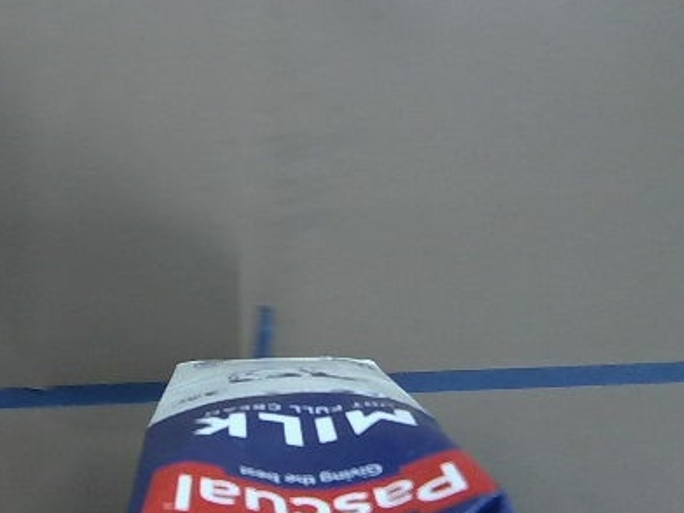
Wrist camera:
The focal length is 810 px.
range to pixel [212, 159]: 0.37 m
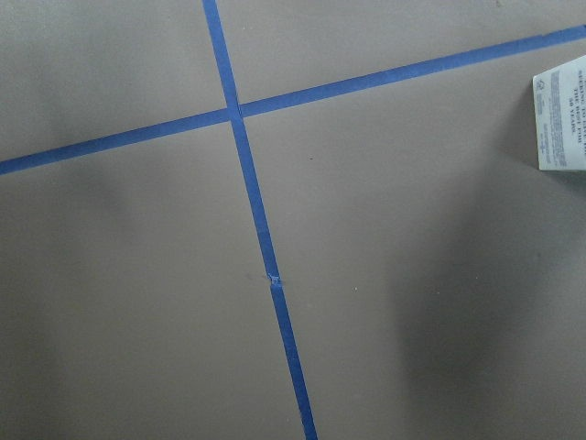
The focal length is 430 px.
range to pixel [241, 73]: 0.32 m
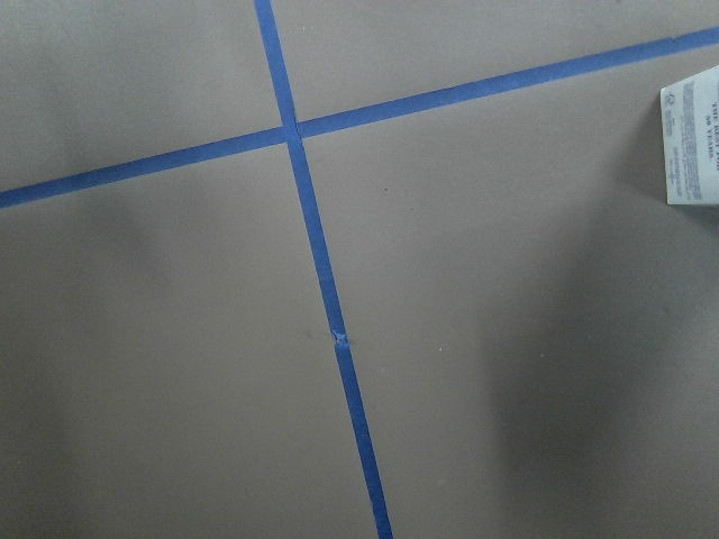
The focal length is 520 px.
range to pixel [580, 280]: 0.33 m
